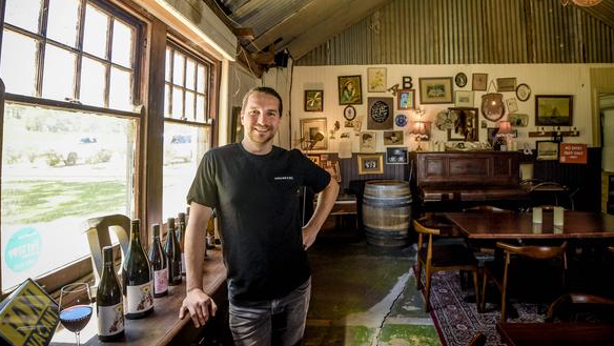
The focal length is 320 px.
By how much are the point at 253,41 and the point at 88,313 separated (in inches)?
143

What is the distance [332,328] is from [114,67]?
2828 millimetres

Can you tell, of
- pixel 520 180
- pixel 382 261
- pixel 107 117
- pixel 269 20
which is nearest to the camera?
pixel 107 117

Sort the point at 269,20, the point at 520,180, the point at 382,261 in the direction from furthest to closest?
the point at 520,180
the point at 382,261
the point at 269,20

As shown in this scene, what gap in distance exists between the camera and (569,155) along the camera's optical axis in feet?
21.0

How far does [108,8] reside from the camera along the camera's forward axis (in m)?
1.90

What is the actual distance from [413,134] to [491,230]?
3.52 metres

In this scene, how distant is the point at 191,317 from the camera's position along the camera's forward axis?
4.62ft

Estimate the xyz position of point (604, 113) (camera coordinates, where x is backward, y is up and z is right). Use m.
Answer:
(-7.55, 1.41, 6.95)

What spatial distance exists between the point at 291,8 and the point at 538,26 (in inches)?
220

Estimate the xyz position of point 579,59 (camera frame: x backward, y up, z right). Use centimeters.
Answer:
(-647, 229, 549)

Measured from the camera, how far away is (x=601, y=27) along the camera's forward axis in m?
6.45

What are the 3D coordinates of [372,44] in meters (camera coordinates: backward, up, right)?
(-6.61, 2.65, 1.36)

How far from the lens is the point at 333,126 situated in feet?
21.7

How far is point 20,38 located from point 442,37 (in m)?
6.89

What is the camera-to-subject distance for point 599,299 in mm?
1778

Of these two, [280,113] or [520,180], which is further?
[520,180]

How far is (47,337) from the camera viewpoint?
109 cm

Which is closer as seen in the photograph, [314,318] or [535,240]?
[314,318]

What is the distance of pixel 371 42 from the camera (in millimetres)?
6604

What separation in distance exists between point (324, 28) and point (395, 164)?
2.97m

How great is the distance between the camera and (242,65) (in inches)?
162

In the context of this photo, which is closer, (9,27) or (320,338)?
(9,27)
